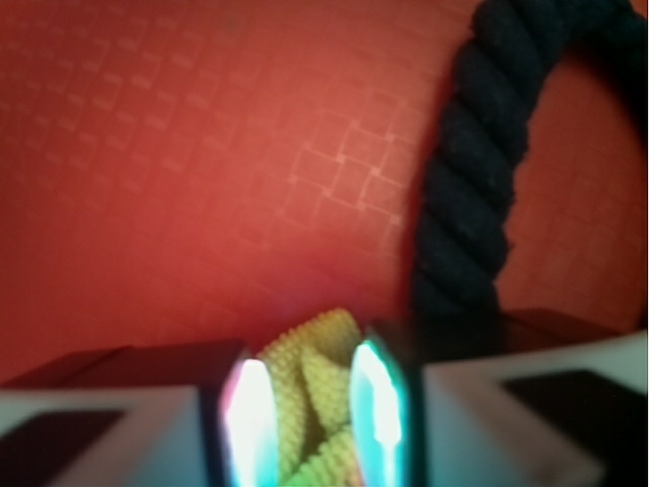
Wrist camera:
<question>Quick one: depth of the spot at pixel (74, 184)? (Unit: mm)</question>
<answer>105 millimeters.</answer>
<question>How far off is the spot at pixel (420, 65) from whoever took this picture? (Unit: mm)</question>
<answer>92 millimeters.</answer>
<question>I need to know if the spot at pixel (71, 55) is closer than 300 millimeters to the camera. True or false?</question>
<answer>True.</answer>
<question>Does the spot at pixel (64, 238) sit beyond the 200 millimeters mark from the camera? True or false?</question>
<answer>False.</answer>
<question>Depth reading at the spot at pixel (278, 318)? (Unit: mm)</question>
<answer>102 millimeters.</answer>
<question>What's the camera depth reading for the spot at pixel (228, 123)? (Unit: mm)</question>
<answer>99 millimeters.</answer>
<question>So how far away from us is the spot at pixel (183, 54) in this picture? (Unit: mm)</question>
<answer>98 millimeters.</answer>
